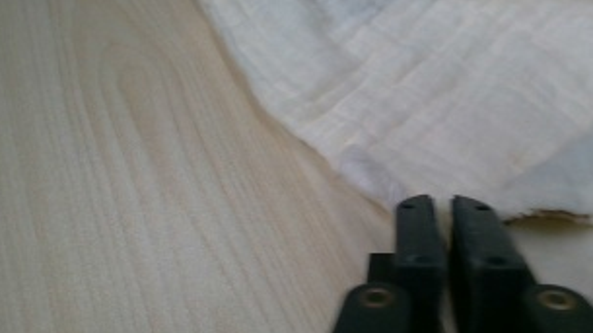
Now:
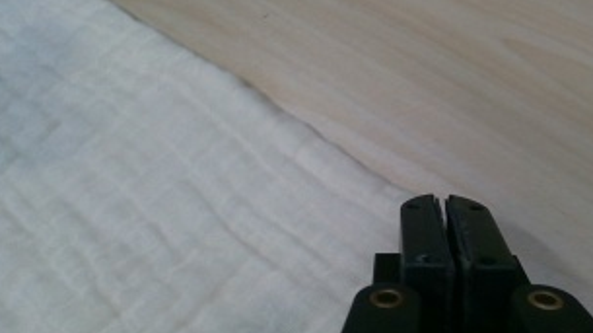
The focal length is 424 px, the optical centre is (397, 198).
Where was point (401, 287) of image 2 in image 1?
on the gripper
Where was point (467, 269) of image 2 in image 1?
on the gripper
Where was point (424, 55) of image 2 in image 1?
out of view
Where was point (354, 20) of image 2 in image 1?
out of view
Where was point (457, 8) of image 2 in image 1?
out of view
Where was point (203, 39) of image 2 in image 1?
out of view
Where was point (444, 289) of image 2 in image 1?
on the gripper
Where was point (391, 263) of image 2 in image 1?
on the gripper
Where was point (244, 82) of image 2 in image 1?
out of view
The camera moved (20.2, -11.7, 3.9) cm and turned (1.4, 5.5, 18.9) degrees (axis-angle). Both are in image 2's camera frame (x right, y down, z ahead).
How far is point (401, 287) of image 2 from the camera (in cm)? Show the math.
Match in image 1: it moves with the camera, so can't triangulate
Estimated depth ≈ 7.3 cm
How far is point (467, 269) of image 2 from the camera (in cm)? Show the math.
Match in image 1: it moves with the camera, so can't triangulate
Estimated depth ≈ 7.4 cm
